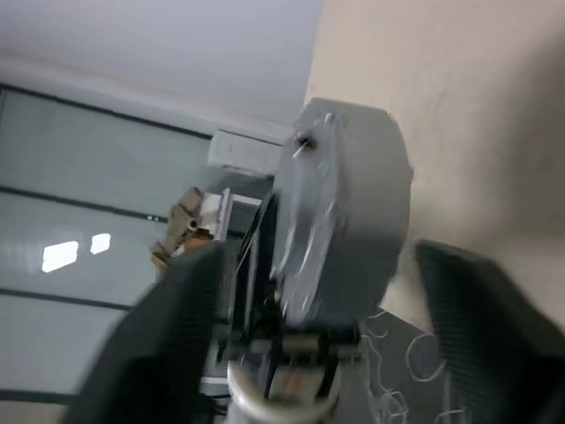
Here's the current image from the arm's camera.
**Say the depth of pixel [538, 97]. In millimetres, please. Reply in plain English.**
Maybe 165 millimetres.

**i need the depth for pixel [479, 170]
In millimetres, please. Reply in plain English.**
Roughly 190 millimetres from the viewpoint.

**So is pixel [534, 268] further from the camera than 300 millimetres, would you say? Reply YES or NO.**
NO

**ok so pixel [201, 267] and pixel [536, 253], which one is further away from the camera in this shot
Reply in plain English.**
Pixel [536, 253] lies farther out.

